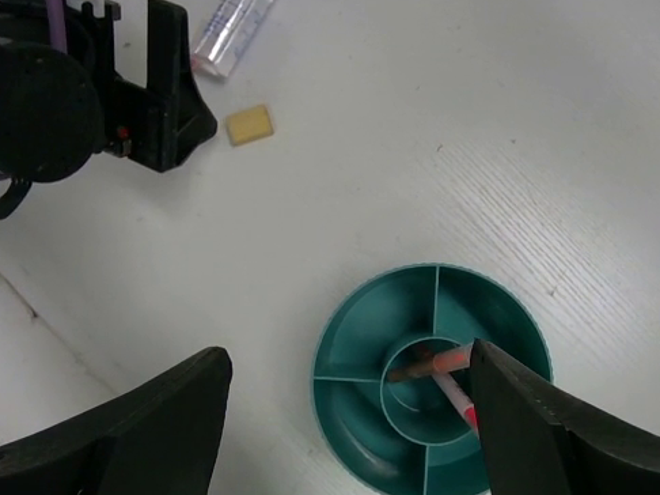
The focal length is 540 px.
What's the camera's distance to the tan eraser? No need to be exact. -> approx. 42 centimeters
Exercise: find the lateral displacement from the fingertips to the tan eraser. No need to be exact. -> 9 centimeters to the left
